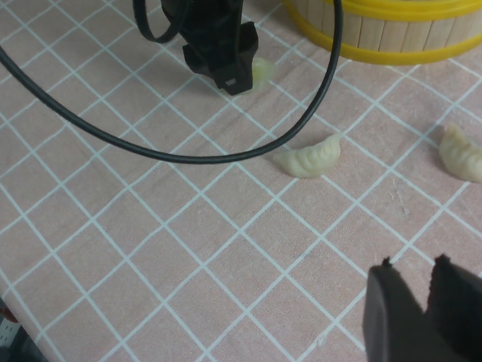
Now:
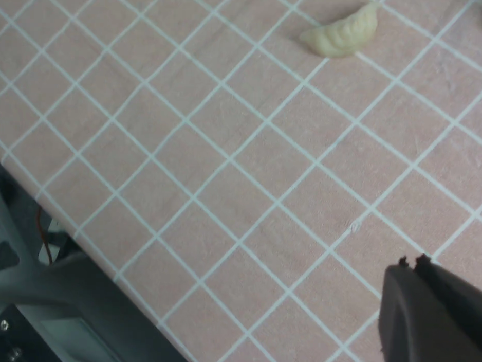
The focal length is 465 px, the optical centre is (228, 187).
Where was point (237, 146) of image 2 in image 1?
[211, 253]
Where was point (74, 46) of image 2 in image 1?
[63, 150]
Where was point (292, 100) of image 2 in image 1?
[264, 213]
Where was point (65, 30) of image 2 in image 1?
[58, 134]
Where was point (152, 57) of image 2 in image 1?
[136, 165]
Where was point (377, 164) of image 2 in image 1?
[341, 278]
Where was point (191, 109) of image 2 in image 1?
[170, 215]
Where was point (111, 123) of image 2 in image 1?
[91, 223]
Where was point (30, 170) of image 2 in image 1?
[2, 265]
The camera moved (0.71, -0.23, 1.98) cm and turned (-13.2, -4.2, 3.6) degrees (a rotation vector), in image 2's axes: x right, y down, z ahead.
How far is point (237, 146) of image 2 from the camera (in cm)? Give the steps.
Same point in image 1: (211, 253)
Lens distortion: small
With the camera's turn undone = (211, 253) rotated by (13.2, 4.2, -3.6) degrees = (246, 145)
Parallax in x = 246 − 237 = 9 px, too small to triangulate
Depth ≈ 34.2 cm
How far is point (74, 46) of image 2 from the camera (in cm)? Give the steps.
Same point in image 1: (63, 150)
Lens distortion: small
With the camera's turn undone = (63, 150) rotated by (13.2, 4.2, -3.6) degrees = (89, 50)
Parallax in x = 89 − 74 = 15 px
Pixels from centre = 89 − 228 = -139 px
Depth = (focal length × move right − pixels from centre × move ahead) / parallax = (465 × 0.71 − (-139) × 1.98) / 15 = (330.15 − (-275.22)) / 15 = 605.37 / 15 = 40.4 cm
